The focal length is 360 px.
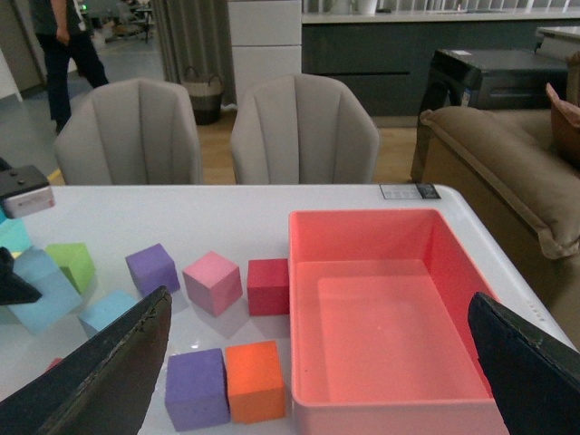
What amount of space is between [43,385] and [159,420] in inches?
16.33

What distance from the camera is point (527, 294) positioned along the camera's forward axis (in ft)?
1.914

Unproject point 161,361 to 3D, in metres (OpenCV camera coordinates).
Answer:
(-0.033, 0.036, 0.093)

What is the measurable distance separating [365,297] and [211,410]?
28.6 centimetres

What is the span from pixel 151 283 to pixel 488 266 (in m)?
0.570

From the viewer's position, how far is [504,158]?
3.865 ft

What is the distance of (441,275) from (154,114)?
0.929 metres

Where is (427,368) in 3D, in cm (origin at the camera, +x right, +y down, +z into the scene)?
(17.6, 18.9, 46.2)

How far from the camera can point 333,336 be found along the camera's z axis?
1.657 ft

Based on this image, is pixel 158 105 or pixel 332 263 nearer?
pixel 332 263

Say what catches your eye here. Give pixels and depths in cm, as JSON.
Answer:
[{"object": "red bin", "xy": [363, 236], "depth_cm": 61.4}]

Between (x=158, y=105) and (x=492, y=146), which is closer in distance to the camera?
(x=158, y=105)

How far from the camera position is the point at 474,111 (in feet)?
4.931

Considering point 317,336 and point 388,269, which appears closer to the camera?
point 317,336

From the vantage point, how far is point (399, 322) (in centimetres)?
52.7

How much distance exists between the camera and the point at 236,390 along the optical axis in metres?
0.376

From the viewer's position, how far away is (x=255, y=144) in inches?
41.02

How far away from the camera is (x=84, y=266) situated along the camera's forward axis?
59.2cm
